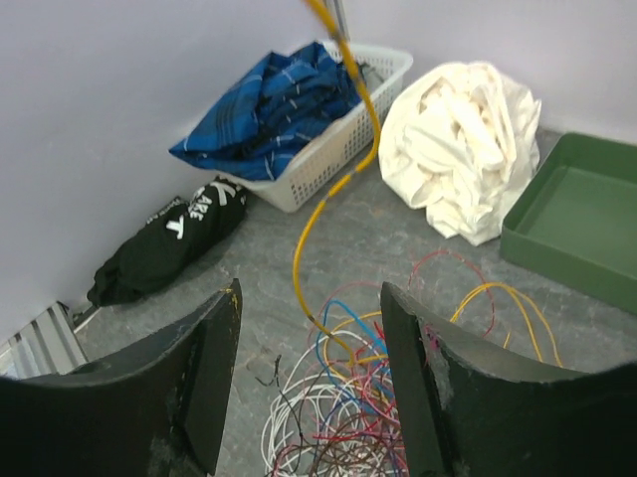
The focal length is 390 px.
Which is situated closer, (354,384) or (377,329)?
(354,384)

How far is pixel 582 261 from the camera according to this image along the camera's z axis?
1.267 feet

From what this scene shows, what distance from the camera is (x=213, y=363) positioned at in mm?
109

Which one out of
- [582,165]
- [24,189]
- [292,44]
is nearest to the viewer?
[582,165]

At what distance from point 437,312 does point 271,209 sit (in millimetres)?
319

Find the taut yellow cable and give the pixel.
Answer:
(308,227)

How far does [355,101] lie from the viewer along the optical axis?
0.608 m

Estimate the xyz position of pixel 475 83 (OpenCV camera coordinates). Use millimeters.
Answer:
(214, -210, 521)

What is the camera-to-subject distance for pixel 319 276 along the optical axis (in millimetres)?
535

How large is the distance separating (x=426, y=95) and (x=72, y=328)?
65.8 cm

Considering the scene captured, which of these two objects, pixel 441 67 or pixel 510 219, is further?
pixel 441 67

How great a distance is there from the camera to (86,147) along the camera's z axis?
0.583 meters

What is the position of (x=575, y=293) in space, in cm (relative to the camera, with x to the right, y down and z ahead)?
(28.5, 6.0, 42.4)

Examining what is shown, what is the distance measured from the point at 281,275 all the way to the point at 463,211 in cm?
26.0

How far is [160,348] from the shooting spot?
87 millimetres

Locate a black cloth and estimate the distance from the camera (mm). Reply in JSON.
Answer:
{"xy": [164, 238], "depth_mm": 594}

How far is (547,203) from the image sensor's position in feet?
1.647

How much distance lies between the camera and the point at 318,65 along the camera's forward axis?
59.4 cm

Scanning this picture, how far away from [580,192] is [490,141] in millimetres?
137
